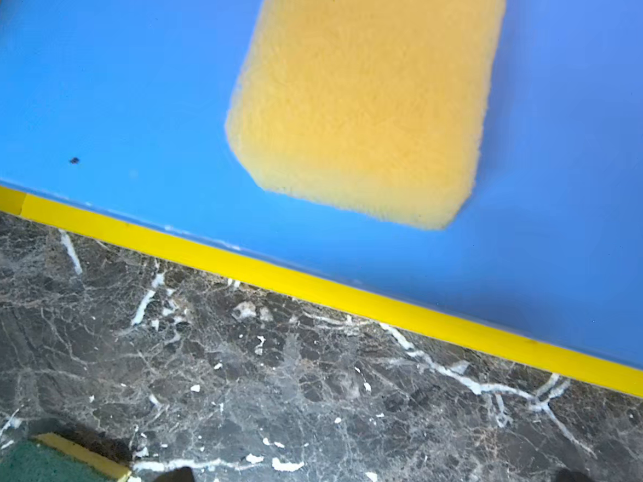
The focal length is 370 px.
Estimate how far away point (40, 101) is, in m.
0.132
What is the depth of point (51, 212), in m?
0.262
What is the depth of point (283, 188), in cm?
12.0
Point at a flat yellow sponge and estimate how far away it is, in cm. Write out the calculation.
Pixel: (361, 84)
Edges: (250, 45), (490, 89)
Apparent size = sqrt((490 - 250)**2 + (89 - 45)**2) = 244 px
Real size ~ 7.2 cm
Depth = focal length * real size / apparent size = 370 * 7.2 / 244 = 10.9 cm
